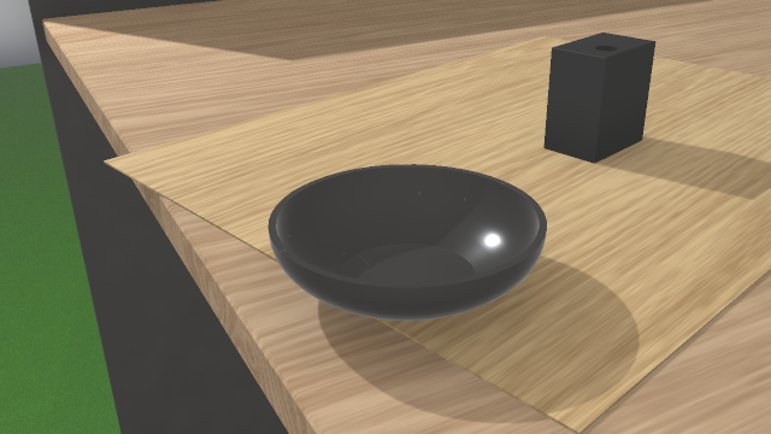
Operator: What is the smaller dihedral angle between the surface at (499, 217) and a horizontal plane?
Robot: Approximately 54°.
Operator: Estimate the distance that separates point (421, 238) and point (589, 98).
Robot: Approximately 6.5 inches.
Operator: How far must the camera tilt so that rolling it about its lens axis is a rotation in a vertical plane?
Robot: Approximately 26°.
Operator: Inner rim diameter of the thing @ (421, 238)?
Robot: Approximately 4.8 inches.
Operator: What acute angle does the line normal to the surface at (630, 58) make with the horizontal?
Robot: Approximately 0°.
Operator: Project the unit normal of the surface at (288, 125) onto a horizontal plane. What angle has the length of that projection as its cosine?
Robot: Approximately 90°.
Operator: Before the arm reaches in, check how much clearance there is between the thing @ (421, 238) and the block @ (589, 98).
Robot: Approximately 5.1 inches.
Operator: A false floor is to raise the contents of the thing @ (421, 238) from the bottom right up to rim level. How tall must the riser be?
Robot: Approximately 1.3 inches.
